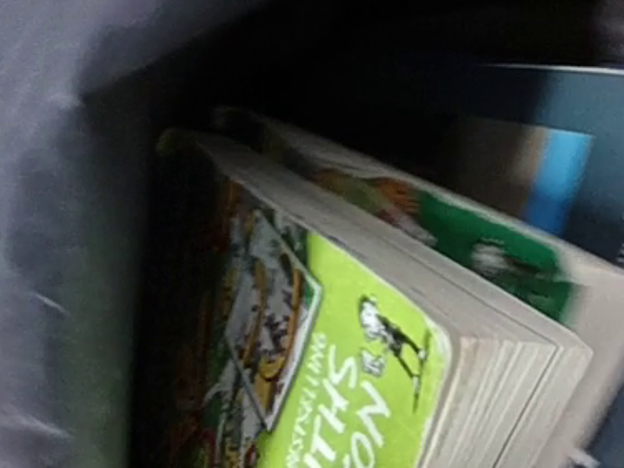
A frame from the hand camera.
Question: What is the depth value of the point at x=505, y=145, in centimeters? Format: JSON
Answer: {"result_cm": 15.2}

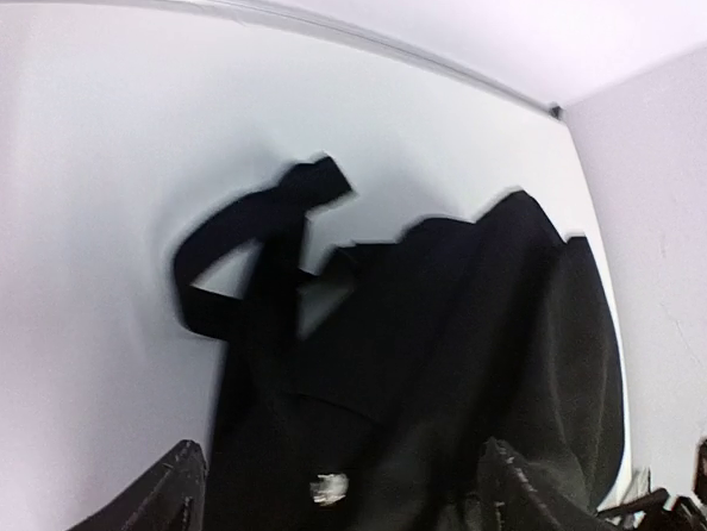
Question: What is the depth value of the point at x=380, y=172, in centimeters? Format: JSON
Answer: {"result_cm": 32.1}

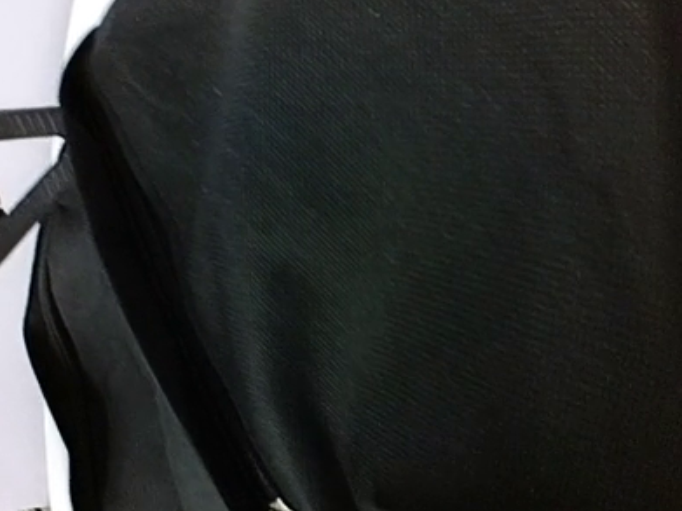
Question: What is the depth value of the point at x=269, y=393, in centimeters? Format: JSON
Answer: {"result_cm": 14.5}

